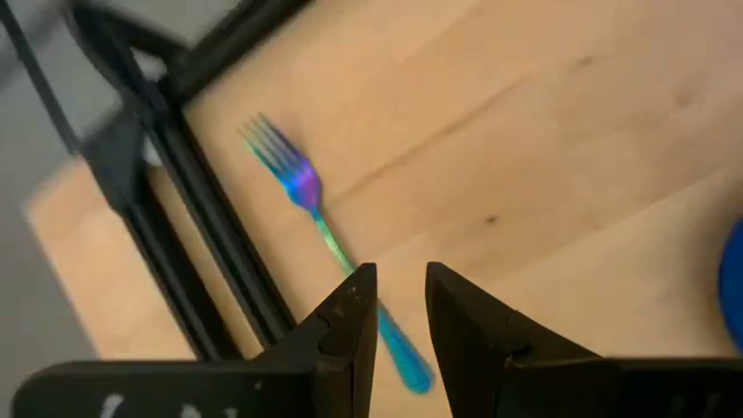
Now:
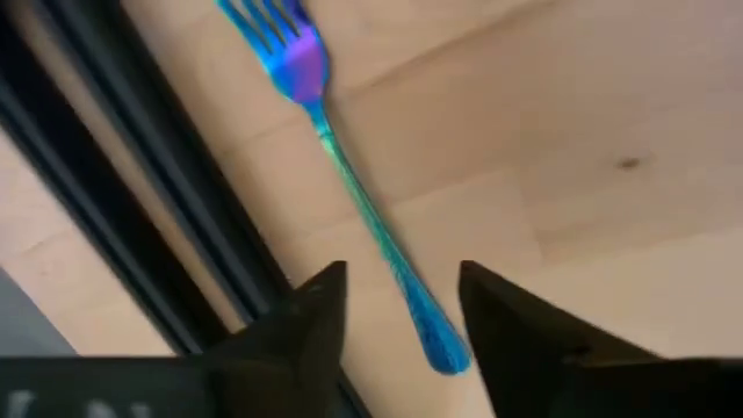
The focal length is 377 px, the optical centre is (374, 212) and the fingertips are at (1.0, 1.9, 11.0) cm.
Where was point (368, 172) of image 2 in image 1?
[348, 247]
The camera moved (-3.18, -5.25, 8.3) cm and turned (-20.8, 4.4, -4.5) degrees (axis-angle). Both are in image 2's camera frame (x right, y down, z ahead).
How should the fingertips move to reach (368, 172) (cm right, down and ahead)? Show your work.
In image 1: (348, 247)
Lens distortion: small
Without the rotation = (348, 247) rotated by (20.8, -4.4, 4.5) degrees = (320, 104)
Disparity in y = 104 - 172 = -68 px
Pixels from centre = 104 - 212 = -108 px
Depth = (focal length * move down - pixels from centre * move ahead) / disparity = (377 * (-5.25) - (-108) * 8.3) / (-68) = (-1979.25 - (-896.4)) / (-68) = -1082.85 / (-68) = 15.9 cm
Right of the camera = (x - centre x) * depth / focal length = (368 - 374) * 15.9 / 377 = -0.3 cm
Down from the camera = (y - centre y) * depth / focal length = (172 - 212) * 15.9 / 377 = -1.7 cm
From the fingertips = (right, down, depth) - fingertips = (-0.3, -1.7, 15.9) - (1.0, 1.9, 11.0) = (-1.3, -3.6, 4.9) cm
Would closing now pinch that exact spot? no
